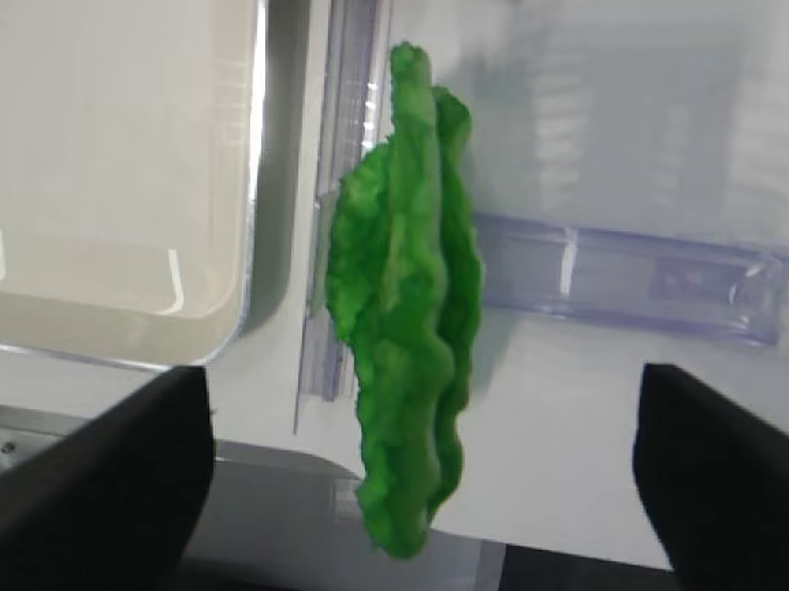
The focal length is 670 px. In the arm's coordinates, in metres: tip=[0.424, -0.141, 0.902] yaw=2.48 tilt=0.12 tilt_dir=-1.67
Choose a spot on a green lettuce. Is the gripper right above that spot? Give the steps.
Green lettuce: pixel (399, 360)
Where the gripper would land: (422, 408)
Error right in the picture ≈ -0.004 m
Error up in the picture ≈ 0.010 m
Picture right, in the arm's axes = (cos(yaw), sin(yaw)) = (cos(2.48), sin(2.48)) = (-0.789, 0.614)
Picture up, in the arm's axes = (-sin(yaw), cos(yaw)) = (-0.614, -0.789)
Move = error right × picture right + error up × picture up = -0.004 × (-0.789, 0.614) + 0.010 × (-0.614, -0.789) = (-0.003, -0.010) m
New position = tip + move = (0.424, -0.141) + (-0.003, -0.010) = (0.421, -0.151) m
Distance to move = √((-0.003)² + (-0.010)²) = 0.010 m
Lined up (within 0.02 m)? 0.010 < 0.02, so yes
